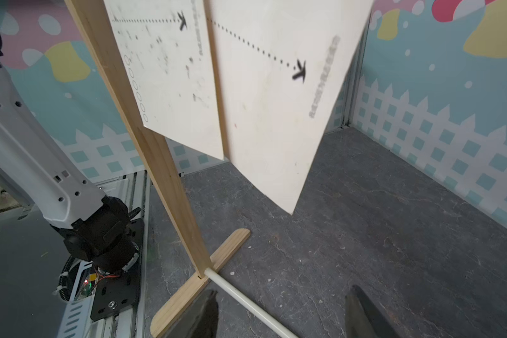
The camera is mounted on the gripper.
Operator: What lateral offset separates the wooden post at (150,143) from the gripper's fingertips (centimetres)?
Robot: left by 13.5 cm
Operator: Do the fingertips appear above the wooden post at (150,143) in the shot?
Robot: no
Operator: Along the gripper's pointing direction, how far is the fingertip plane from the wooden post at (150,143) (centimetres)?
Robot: 15.4 cm
